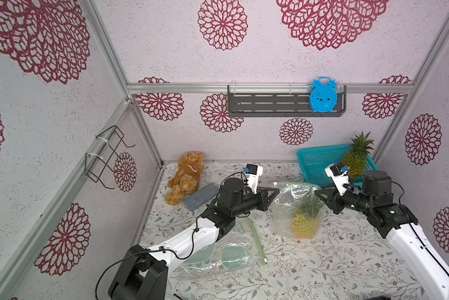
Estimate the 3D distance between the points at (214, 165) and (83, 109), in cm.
61.3
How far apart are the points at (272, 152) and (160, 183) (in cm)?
60.6
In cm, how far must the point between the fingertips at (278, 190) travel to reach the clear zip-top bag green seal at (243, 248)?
30.1
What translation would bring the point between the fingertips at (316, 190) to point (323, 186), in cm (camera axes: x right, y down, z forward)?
2.0, -1.1, -1.3
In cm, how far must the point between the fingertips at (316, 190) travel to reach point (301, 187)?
4.9
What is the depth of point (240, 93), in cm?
94.6
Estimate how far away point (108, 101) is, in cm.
86.7
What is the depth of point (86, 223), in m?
0.755
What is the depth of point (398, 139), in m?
1.101
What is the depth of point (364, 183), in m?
0.601
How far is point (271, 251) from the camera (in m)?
0.916
